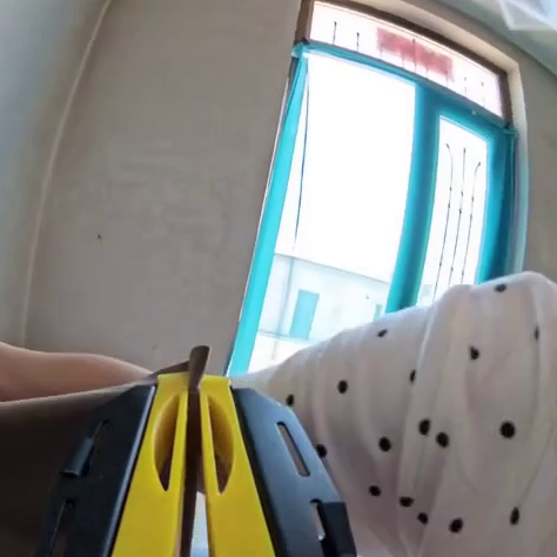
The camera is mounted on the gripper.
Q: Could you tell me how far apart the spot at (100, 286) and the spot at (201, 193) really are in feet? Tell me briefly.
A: Close to 2.8 feet.
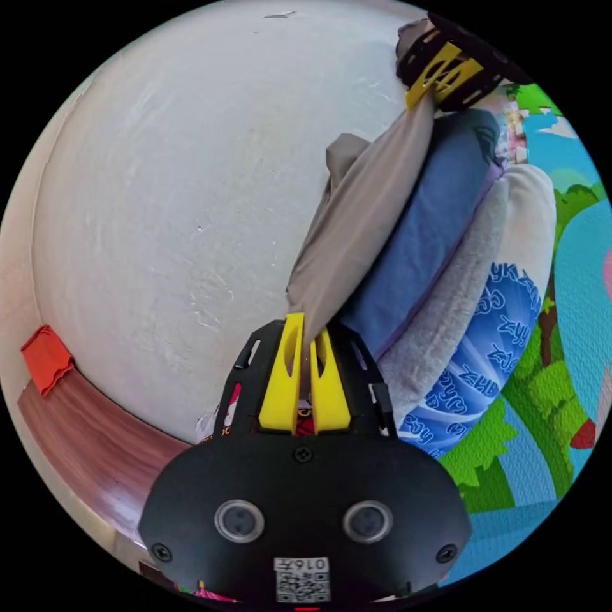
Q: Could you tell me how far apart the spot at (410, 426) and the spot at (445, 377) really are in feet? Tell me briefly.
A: Close to 0.4 feet.
